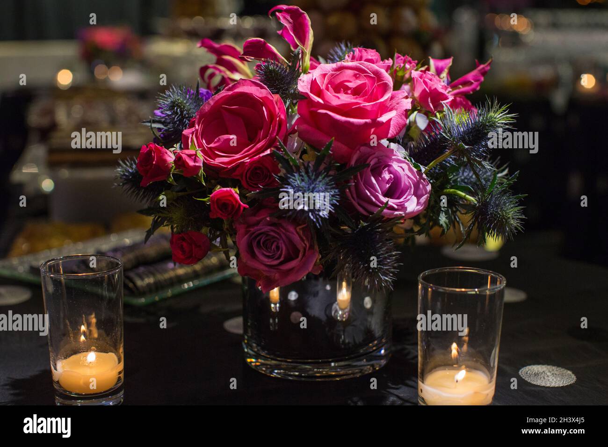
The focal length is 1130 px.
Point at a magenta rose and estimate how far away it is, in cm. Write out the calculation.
Location: (349, 107)
Endpoints: (298, 111), (409, 103)
Span in the image = sqrt((409 - 298)^2 + (111 - 103)^2) = 111 px
Real span: about 7.2 cm
Distance = focal length * real span / span in the image = 1130 * 7.2 / 111 = 73.3 cm
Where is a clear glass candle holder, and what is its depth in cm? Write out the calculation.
Location: (85, 328)
Endpoints: (80, 255), (90, 404)
Span in the image = sqrt((90 - 80)^2 + (404 - 255)^2) = 149 px
Real span: about 9.9 cm
Distance = focal length * real span / span in the image = 1130 * 9.9 / 149 = 75.1 cm
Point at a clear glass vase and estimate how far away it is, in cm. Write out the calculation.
Location: (315, 329)
Endpoints: (243, 327), (389, 331)
Span in the image = sqrt((389 - 243)^2 + (331 - 327)^2) = 146 px
Real span: about 10.3 cm
Distance = focal length * real span / span in the image = 1130 * 10.3 / 146 = 79.7 cm
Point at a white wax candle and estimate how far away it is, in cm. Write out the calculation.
Location: (456, 386)
Endpoints: (418, 386), (494, 387)
Span in the image = sqrt((494 - 418)^2 + (387 - 386)^2) = 76 px
Real span: about 4.9 cm
Distance = focal length * real span / span in the image = 1130 * 4.9 / 76 = 72.9 cm
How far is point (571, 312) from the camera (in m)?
0.954
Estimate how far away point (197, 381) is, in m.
0.800
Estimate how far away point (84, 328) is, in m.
0.751
